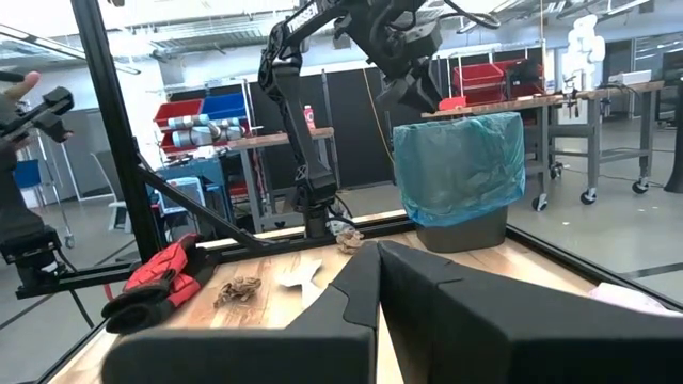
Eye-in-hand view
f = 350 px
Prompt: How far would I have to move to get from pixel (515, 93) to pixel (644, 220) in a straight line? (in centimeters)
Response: 217 cm

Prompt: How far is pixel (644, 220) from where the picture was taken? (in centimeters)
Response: About 255 cm from the camera.

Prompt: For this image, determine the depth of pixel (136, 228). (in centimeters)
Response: 72 cm, roughly.

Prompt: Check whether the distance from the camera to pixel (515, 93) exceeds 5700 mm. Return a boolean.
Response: false

